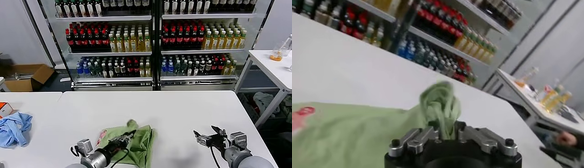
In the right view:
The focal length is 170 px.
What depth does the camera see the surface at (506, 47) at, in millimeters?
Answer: 1600 millimeters.
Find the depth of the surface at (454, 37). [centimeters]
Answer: 143 centimeters.
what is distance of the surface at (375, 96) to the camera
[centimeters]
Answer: 37 centimeters.
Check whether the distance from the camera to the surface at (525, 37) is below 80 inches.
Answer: Yep.
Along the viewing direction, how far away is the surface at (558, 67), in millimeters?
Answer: 2991 millimeters.
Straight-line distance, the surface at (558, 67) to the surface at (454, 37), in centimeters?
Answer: 251 centimeters.
